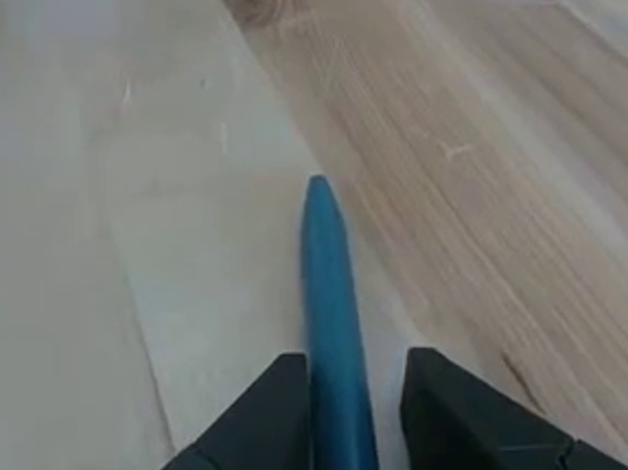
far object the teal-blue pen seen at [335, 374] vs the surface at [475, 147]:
surface at [475, 147]
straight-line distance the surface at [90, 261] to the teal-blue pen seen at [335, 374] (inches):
1.5
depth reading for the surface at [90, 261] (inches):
3.8
